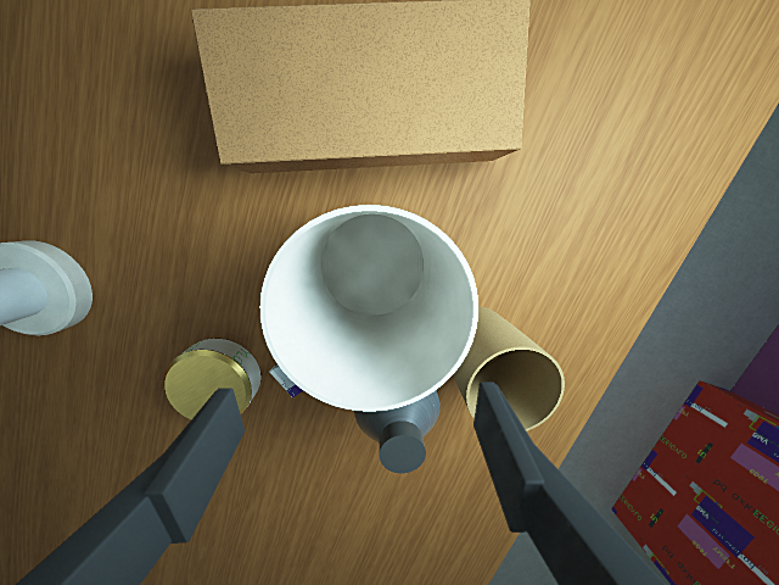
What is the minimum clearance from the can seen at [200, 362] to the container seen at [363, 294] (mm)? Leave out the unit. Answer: 106
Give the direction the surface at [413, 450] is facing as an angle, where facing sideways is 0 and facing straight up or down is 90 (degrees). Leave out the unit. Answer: 90
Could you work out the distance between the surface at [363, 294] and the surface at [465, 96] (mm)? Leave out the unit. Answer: 189
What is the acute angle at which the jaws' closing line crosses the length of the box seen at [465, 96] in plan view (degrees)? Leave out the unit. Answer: 3
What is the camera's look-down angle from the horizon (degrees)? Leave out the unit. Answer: 74
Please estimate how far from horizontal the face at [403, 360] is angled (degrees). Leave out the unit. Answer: 89
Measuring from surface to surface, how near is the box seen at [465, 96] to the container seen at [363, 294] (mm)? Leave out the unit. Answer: 38
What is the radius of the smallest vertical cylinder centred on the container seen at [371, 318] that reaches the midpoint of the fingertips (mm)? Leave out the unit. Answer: 16
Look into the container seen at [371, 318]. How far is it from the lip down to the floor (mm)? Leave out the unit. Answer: 148
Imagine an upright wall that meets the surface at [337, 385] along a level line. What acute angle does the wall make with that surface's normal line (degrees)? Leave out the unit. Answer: 89
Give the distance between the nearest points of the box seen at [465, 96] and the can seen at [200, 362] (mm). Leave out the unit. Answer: 170
